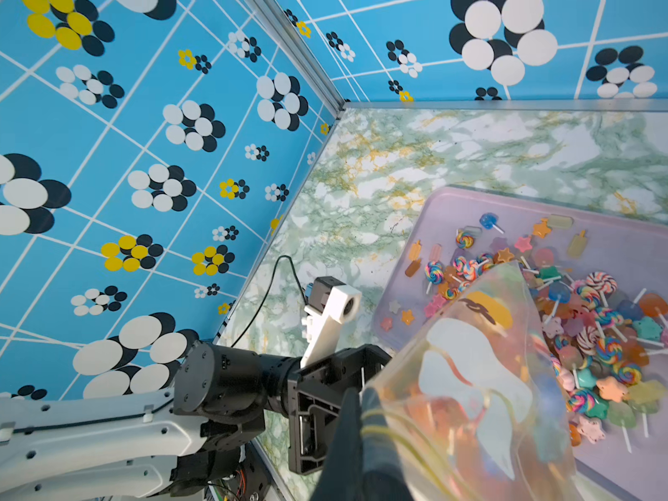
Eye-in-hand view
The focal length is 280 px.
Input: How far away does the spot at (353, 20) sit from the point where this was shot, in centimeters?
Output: 53.9 centimeters
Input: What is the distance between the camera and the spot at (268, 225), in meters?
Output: 0.807 meters
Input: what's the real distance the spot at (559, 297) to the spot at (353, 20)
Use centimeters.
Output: 57.0 centimeters
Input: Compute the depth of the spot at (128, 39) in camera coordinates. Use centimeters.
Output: 50.9 centimeters
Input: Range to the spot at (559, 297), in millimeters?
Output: 307 millimeters
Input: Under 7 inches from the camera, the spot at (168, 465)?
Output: No
